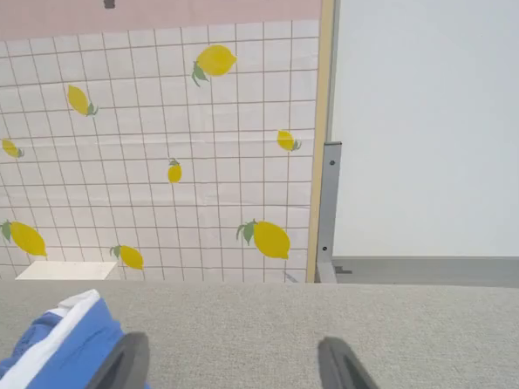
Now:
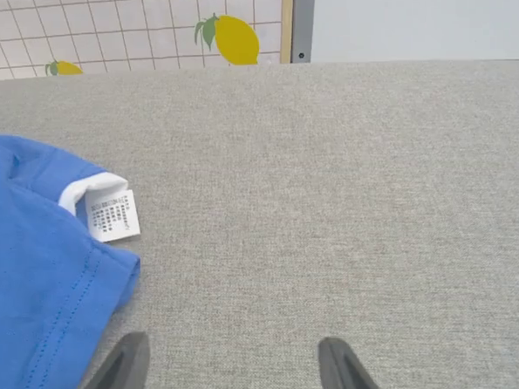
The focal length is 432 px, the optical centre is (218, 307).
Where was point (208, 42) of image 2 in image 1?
[248, 239]
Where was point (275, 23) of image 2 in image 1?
[303, 228]
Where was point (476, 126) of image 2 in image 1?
[479, 360]
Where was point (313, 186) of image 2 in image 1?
out of view
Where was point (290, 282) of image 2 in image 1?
out of view
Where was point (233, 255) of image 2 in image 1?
out of view
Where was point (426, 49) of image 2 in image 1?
[434, 248]
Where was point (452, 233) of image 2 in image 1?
out of view
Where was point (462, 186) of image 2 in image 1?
out of view
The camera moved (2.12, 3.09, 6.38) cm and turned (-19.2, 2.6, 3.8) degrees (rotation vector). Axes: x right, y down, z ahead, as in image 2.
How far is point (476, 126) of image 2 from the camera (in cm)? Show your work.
Match in image 1: (479, 360)
Lens distortion: small
Corrected for the turn = (479, 360) rotated by (19.2, -2.6, -3.8) degrees = (456, 197)
Parallax in y = 197 - 126 = 71 px
Pixels from centre = 197 - 307 = -110 px
Depth = (focal length · move down - pixels from centre · move ahead) / parallax = (432 · 3.09 - (-110) · 6.38) / 71 = (1334.88 - (-701.8)) / 71 = 2036.68 / 71 = 28.7 cm
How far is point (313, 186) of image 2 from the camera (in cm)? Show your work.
Match in image 1: out of view, so can't triangulate
Depth ≈ 24.6 cm
